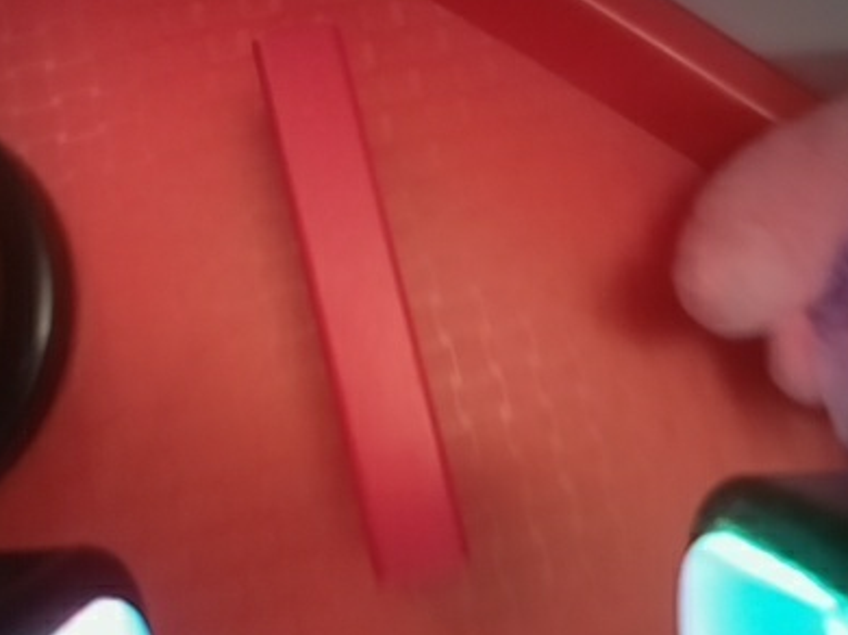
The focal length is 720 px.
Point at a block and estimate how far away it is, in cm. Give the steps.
Position in the image: (357, 305)
Endpoints: (298, 31), (424, 576)
Size in the image = √((424 − 298)² + (576 − 31)²) = 559 px
Actual size ≈ 8.8 cm
Depth = focal length × actual size ÷ size in the image = 720 × 8.8 ÷ 559 = 11.3 cm
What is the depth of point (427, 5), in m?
0.149
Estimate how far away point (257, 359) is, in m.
0.137
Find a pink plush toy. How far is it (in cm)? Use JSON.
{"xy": [846, 270], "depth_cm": 12.5}
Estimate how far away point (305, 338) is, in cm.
13.9
